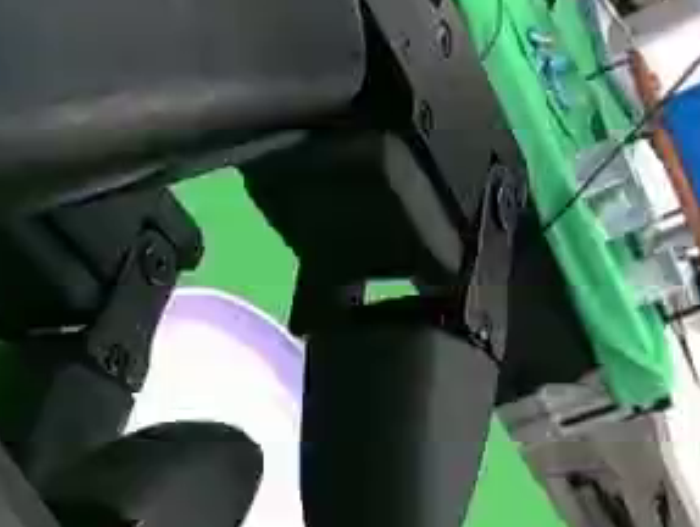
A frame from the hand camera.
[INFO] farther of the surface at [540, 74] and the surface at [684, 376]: The surface at [684, 376].
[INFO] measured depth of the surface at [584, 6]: 160.8cm.
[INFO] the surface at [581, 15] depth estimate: 155.7cm.
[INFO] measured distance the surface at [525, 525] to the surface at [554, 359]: 40.6cm.
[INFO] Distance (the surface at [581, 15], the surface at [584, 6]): 6.0cm.
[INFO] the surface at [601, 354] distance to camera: 107.5cm.
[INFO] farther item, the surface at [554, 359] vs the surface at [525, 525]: The surface at [554, 359].
